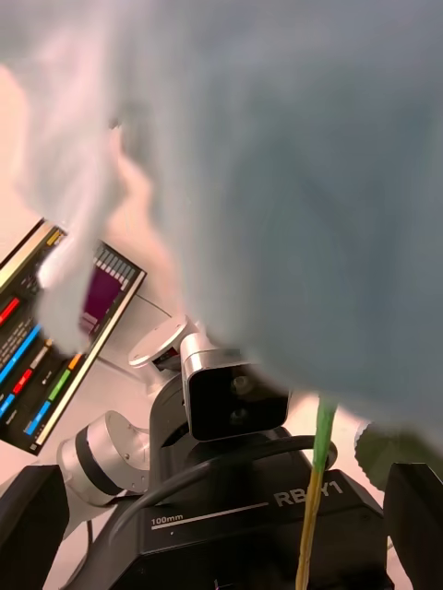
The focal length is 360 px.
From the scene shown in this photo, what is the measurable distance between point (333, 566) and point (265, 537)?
1.56 inches

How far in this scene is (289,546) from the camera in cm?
14.1

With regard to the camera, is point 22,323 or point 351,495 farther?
point 22,323

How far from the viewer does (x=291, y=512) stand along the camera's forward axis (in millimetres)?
145

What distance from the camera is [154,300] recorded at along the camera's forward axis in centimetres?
220.4

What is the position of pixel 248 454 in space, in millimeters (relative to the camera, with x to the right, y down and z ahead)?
(14, 69, 158)

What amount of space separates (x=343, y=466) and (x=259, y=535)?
35.8cm

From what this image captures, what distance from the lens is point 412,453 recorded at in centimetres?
30.3

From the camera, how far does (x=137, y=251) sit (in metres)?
2.140

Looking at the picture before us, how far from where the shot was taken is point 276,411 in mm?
156

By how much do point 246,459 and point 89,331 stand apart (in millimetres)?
1841

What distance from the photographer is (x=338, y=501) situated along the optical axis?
150 millimetres

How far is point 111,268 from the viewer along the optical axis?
79.83 inches

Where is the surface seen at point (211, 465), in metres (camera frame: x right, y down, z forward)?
(-0.002, 0.073, 0.157)

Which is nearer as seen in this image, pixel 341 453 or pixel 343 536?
pixel 343 536

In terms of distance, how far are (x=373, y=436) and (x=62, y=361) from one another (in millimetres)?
1688

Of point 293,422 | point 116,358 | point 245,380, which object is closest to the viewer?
point 245,380

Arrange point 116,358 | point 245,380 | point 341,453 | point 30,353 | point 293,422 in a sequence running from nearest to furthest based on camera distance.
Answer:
point 245,380
point 341,453
point 293,422
point 30,353
point 116,358

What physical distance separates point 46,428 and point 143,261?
40.17 inches

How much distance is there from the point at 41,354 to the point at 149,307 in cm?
67.2

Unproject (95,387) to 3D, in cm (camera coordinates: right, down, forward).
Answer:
(-71.8, 54.2, 214.4)

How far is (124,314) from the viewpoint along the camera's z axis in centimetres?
212.3
